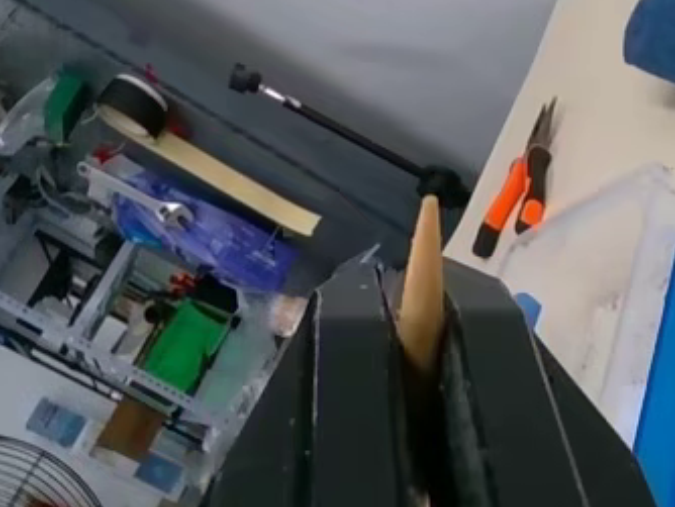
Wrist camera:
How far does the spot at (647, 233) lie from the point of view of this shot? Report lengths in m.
roughly 0.35 m
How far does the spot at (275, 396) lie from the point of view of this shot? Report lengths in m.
roughly 0.07 m
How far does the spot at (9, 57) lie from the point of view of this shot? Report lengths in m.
roughly 1.31 m
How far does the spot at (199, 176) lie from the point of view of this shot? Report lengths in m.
roughly 1.30 m
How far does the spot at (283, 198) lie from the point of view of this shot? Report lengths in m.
roughly 1.33 m
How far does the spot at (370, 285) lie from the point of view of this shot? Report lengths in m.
roughly 0.08 m
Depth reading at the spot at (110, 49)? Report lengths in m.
roughly 1.17 m
